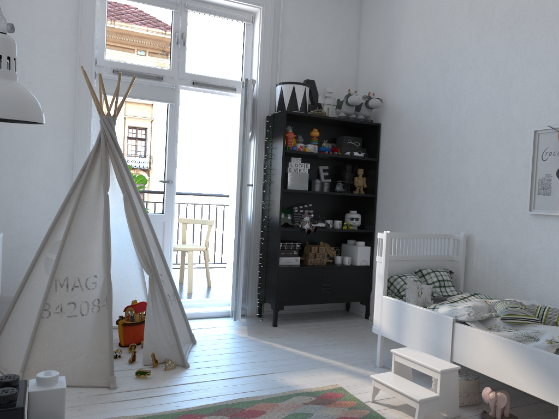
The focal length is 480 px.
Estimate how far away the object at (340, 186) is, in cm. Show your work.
Edges: (321, 185), (365, 185)
Actual span ≈ 37.7 cm
Span in the image = 365 - 321 = 44 px
Distance = focal length · actual span / span in the image = 480 · 37.7 / 44 = 411.3 cm
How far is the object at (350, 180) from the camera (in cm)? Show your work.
Edges: (351, 164), (345, 192)
Actual span ≈ 24.7 cm
Span in the image = √((351 - 345)² + (192 - 164)²) = 29 px
Distance = focal length · actual span / span in the image = 480 · 24.7 / 29 = 408.8 cm
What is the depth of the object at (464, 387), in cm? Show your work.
Edges: (431, 387), (479, 387)
Actual span ≈ 25.2 cm
Span in the image = 479 - 431 = 48 px
Distance = focal length · actual span / span in the image = 480 · 25.2 / 48 = 252.0 cm
